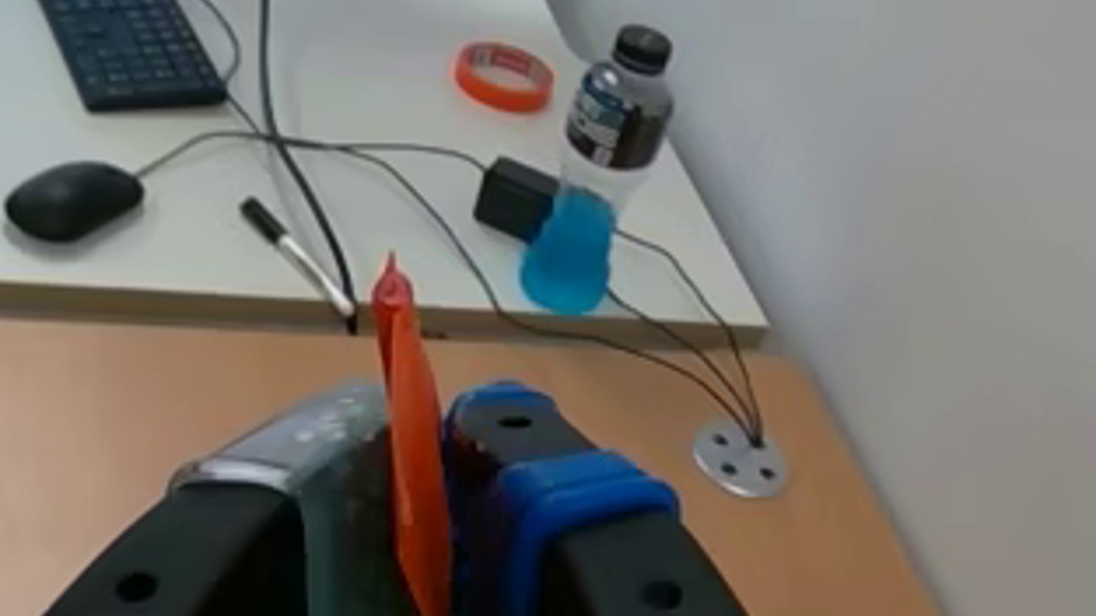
Answer up or down. In the frame, which way is the metal plate located at (744, 467) from the blue solution? down
To bring the keyboard located at (127, 43) to the blue solution, is the motion to the right or to the left in the image? right
In the photo, is the metal plate located at (744, 467) further right or further left than the keyboard located at (127, 43)? right
Taking the keyboard located at (127, 43) as the starting point, is the blue solution up or down in the frame? down
is a 10 centimetres opening between the fingers wide enough for the blue solution? yes
